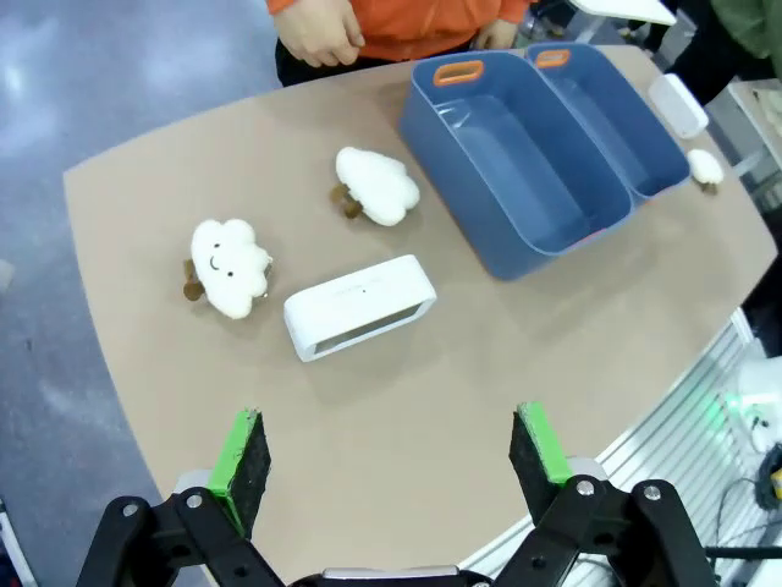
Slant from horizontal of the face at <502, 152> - 1 deg
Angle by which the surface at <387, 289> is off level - 2 deg
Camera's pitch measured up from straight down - 24 deg
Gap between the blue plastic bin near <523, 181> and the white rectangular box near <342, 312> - 9.7 cm
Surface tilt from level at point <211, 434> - 0 deg
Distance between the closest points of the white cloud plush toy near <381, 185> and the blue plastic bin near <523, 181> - 3.1 cm
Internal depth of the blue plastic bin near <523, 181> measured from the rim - 8.6 cm
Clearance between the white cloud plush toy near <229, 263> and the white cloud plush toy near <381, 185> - 11.2 cm
